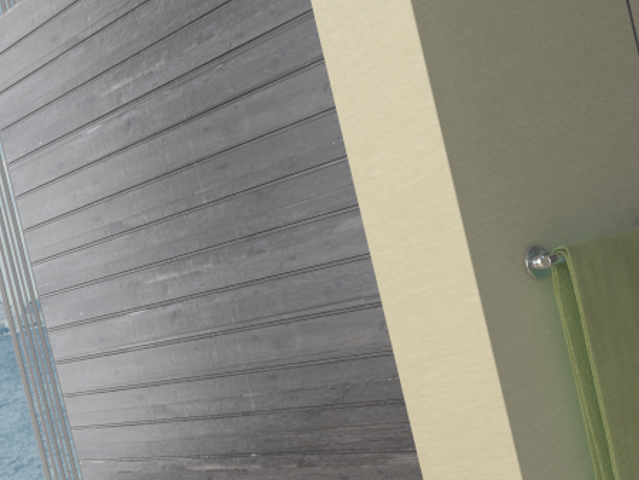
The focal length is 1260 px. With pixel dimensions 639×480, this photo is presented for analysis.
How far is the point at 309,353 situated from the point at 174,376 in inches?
29.6

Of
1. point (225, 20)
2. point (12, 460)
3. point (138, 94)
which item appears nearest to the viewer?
point (225, 20)

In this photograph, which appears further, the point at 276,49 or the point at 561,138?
the point at 276,49

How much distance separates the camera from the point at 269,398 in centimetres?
365

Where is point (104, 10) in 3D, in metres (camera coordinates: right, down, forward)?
(-0.67, -0.71, 3.99)

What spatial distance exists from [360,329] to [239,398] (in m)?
0.66

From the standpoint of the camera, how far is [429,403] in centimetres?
175

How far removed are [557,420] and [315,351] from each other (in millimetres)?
1783

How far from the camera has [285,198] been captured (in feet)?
11.2

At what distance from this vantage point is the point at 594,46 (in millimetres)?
1849

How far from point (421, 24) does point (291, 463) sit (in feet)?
7.19

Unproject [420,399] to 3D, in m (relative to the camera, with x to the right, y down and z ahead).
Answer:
(0.14, 0.22, 1.76)

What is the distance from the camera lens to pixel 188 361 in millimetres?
3973

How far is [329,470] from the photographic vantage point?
3.48 m

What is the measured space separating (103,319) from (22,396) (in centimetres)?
2992

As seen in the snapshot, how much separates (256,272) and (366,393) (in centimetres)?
53

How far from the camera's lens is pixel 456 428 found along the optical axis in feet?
5.63

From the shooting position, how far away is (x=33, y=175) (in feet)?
15.1

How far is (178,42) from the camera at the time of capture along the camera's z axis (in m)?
3.70

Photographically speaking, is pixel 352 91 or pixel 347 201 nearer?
pixel 352 91

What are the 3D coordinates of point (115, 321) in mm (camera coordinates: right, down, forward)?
(-690, 276, 4303)

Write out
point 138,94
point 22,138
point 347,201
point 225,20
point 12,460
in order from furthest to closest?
point 12,460
point 22,138
point 138,94
point 225,20
point 347,201

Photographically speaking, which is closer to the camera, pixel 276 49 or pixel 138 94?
pixel 276 49
